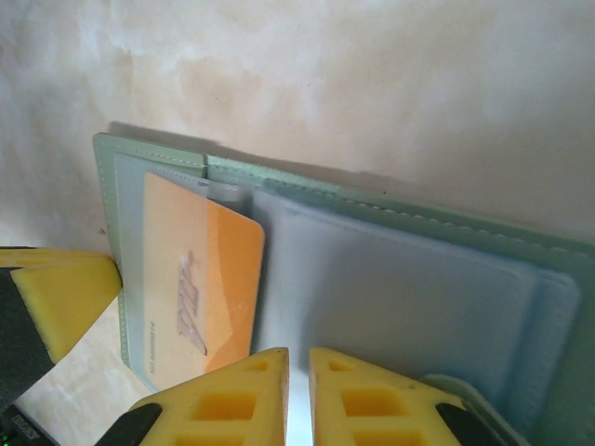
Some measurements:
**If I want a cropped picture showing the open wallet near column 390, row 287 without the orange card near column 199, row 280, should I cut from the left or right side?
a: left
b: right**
a

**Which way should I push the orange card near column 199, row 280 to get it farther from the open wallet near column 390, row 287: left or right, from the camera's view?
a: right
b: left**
b

